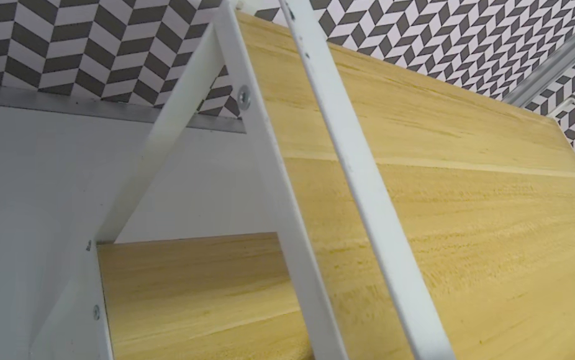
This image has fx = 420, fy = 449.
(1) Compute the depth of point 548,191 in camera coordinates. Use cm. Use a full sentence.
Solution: Looking through the camera, point 548,191 is about 24.2 cm away.
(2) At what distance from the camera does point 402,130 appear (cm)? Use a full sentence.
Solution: From where the picture was taken, point 402,130 is about 18.4 cm away.
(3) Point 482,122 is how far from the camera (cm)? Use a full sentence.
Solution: Relative to the camera, point 482,122 sits at a depth of 23.6 cm.
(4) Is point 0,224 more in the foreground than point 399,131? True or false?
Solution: false
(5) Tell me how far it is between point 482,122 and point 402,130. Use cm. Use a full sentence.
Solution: Taking depth into account, point 482,122 and point 402,130 are 8.6 cm apart.
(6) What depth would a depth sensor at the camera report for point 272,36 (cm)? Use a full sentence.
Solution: Point 272,36 has a depth from the camera of 15.9 cm.
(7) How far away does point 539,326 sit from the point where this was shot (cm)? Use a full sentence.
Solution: Point 539,326 appears at a camera distance of 16.0 cm.
